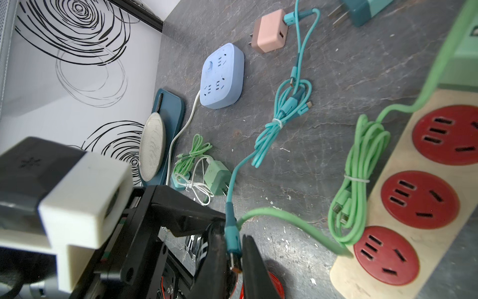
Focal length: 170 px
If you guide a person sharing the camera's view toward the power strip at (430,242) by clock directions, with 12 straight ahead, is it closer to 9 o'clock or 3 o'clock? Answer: 3 o'clock.
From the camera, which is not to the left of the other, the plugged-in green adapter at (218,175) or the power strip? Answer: The power strip.
